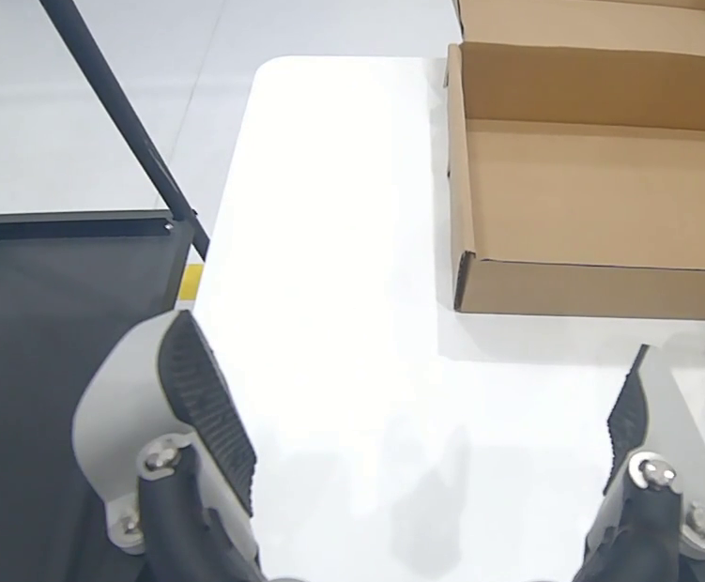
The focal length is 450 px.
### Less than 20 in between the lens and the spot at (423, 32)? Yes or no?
no

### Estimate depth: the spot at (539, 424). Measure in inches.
about 10.4 in

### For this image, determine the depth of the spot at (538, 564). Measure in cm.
about 22.5 cm

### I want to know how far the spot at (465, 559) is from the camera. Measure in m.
about 0.230 m

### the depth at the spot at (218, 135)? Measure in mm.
about 1239 mm

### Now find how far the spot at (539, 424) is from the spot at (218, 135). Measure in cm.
about 118.6 cm

